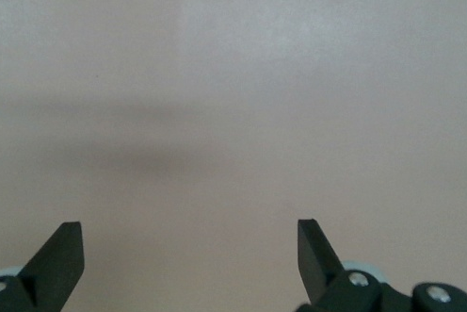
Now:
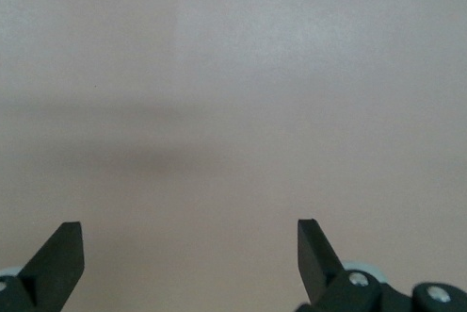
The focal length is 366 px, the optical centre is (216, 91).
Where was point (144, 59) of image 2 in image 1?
[147, 49]
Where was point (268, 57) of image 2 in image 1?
[273, 48]
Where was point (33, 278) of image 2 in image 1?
on the gripper
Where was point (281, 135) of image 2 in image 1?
[285, 128]
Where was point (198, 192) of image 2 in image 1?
[199, 185]
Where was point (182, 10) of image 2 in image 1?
[186, 0]
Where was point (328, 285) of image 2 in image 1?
on the gripper
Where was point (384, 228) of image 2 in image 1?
[387, 223]
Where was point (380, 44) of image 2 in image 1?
[387, 37]
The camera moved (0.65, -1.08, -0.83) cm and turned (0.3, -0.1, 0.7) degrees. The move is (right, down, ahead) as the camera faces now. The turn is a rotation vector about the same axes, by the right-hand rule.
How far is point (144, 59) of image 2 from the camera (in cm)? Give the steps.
Same point in image 1: (147, 49)
Lens distortion: small
Corrected for the turn = (147, 49) rotated by (-0.3, 0.1, -0.7) degrees = (147, 52)
Parallax in y = 52 − 59 = -7 px, too small to triangulate
Depth by eye ≈ 59.8 cm
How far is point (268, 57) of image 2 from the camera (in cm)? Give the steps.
Same point in image 1: (273, 48)
Lens distortion: small
Corrected for the turn = (273, 48) rotated by (-0.3, 0.1, -0.7) degrees = (273, 49)
Parallax in y = 49 − 57 = -8 px, too small to triangulate
Depth by eye ≈ 59.2 cm
